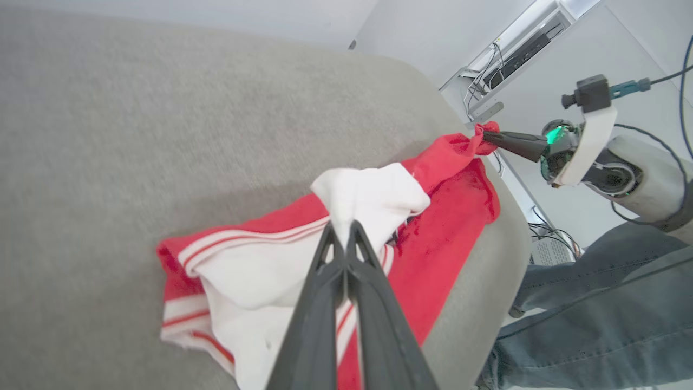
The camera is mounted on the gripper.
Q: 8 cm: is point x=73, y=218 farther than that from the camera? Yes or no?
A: yes
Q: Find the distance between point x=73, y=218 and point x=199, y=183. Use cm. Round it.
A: 8
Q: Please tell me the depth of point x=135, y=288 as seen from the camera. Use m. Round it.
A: 0.15
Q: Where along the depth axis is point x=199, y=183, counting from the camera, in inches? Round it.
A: 8
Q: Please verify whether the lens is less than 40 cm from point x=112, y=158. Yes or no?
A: yes
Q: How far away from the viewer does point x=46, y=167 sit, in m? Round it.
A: 0.16
